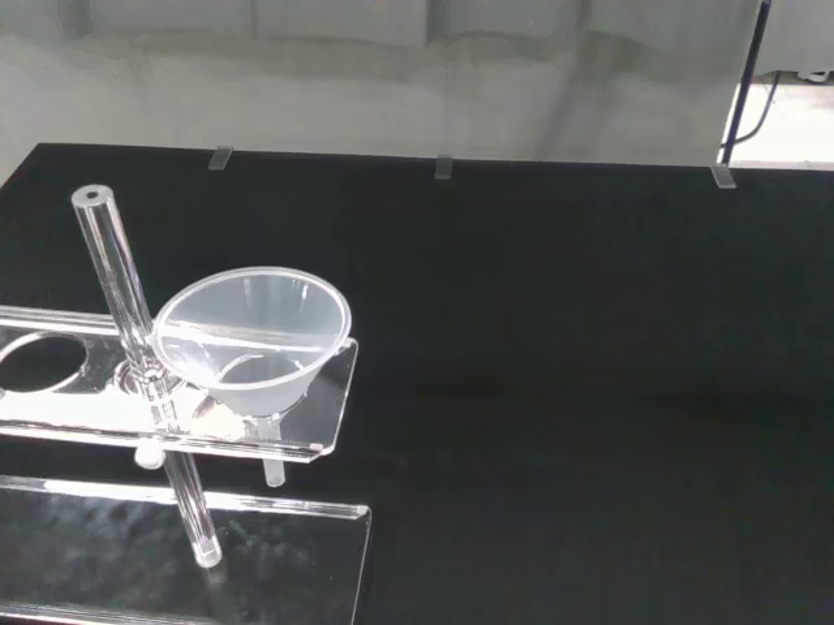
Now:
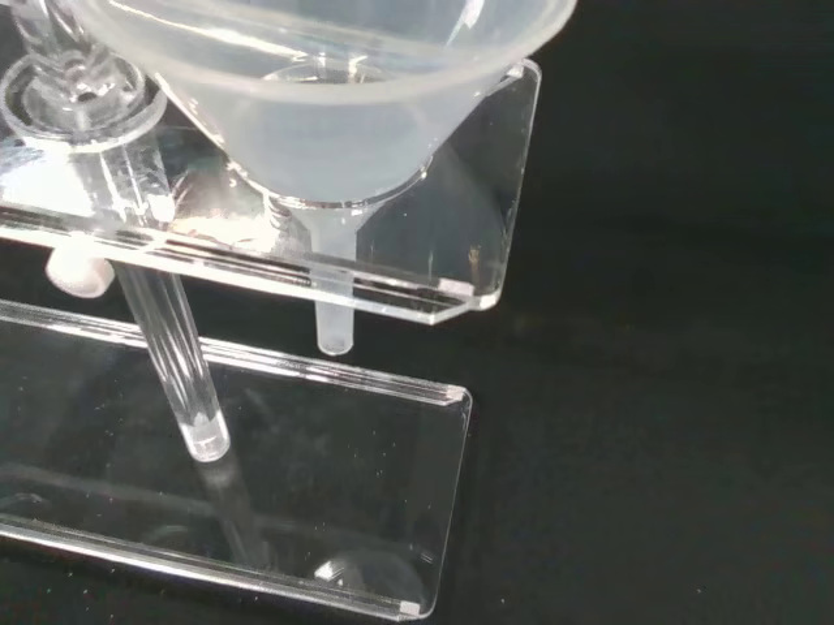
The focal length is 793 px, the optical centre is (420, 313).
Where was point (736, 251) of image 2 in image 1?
[542, 402]
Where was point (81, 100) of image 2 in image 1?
[150, 381]
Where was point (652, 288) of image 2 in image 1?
[488, 431]
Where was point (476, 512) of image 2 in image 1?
[376, 582]
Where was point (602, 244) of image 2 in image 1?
[457, 404]
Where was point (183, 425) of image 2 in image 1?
[193, 543]
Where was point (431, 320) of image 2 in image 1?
[307, 461]
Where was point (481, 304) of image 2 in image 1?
[325, 452]
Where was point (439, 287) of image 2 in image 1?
[310, 446]
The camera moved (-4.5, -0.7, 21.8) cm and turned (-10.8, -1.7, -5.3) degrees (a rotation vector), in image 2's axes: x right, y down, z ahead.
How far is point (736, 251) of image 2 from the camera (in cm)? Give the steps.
In image 1: (542, 402)
Lens distortion: small
Corrected for the turn = (542, 402) rotated by (10.8, 1.7, 5.3) degrees = (564, 264)
Shift in x = 564 - 736 = -172 px
Pixels from centre = 564 - 420 = 144 px
Depth = (focal length × move right - pixels from centre × move ahead) / shift = (793 × (-4.5) - 144 × 21.8) / (-172) = (-3568.5 - 3139.2) / (-172) = -6707.7 / (-172) = 39.0 cm
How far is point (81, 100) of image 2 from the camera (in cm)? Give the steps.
In image 1: (150, 381)
Lens distortion: small
Corrected for the turn = (150, 381) rotated by (10.8, 1.7, 5.3) degrees = (177, 207)
Shift in y = 207 - 100 = 107 px
Pixels from centre = 207 - 313 = -106 px
Depth = (focal length × move down - pixels from centre × move ahead) / shift = (793 × (-0.7) - (-106) × 21.8) / 107 = (-555.1 - (-2310.8)) / 107 = 1755.7 / 107 = 16.4 cm
